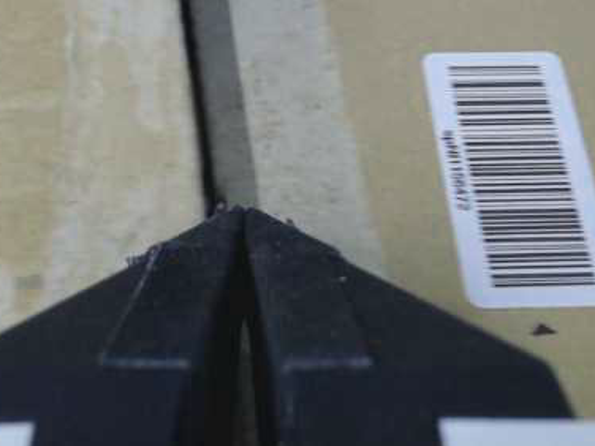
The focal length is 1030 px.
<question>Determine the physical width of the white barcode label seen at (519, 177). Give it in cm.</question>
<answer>About 2.5 centimeters.</answer>
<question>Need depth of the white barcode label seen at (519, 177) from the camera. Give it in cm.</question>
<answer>About 16.5 centimeters.</answer>
